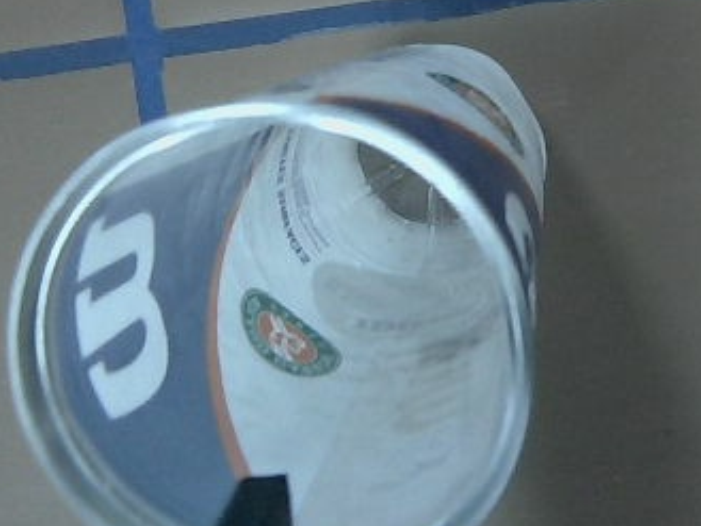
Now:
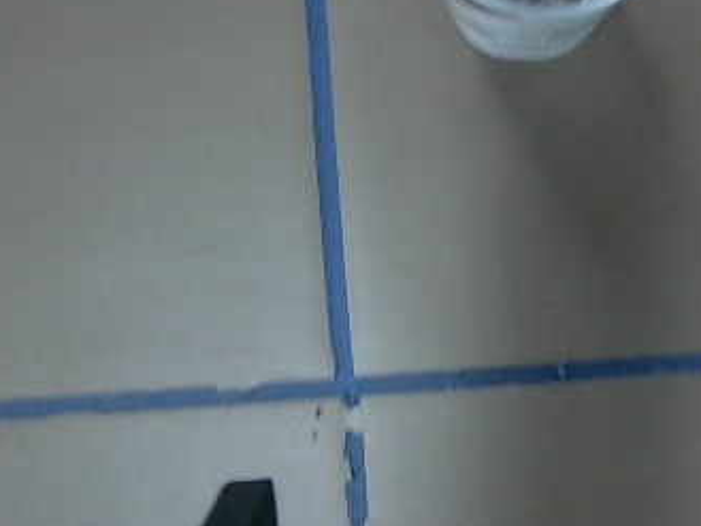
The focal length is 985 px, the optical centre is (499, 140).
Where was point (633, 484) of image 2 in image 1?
out of view
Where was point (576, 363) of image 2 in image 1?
out of view
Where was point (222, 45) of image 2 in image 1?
hidden
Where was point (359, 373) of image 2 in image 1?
out of view
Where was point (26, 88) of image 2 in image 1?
out of view
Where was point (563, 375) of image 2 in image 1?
out of view
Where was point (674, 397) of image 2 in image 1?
out of view
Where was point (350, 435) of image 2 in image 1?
out of view
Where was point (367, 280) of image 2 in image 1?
out of view
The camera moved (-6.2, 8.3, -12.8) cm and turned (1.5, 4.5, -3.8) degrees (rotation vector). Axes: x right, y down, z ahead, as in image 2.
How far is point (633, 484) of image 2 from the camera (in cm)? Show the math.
Match in image 1: out of view, so can't triangulate
Depth ≈ 49.1 cm
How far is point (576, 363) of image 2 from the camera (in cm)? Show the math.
Match in image 1: out of view, so can't triangulate
Depth ≈ 48.7 cm
